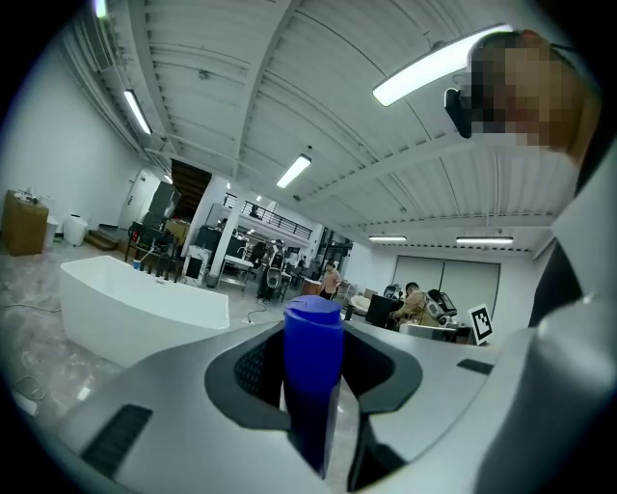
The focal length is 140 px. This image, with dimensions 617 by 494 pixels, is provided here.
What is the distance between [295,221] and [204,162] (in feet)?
13.175

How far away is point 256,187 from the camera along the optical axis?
3.614m

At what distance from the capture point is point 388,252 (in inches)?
209.24

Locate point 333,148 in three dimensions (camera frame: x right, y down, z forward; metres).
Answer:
(0.329, -1.491, 1.876)

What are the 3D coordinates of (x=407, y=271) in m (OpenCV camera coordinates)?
(3.497, 0.799, 4.692)

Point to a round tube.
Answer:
(314, 376)

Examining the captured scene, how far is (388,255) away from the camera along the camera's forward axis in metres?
5.319

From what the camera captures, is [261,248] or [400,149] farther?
[261,248]

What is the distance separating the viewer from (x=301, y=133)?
5.757ft

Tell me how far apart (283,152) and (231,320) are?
9.620ft

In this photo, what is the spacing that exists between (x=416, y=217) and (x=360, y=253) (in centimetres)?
360.6

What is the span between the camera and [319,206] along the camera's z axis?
409.2 centimetres

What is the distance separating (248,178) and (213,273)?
2599 mm

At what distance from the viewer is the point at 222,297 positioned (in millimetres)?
1396

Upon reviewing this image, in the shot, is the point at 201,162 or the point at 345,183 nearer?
the point at 345,183

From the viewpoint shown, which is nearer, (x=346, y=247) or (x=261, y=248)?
(x=261, y=248)

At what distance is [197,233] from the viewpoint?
340.9 centimetres

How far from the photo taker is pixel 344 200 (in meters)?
3.266
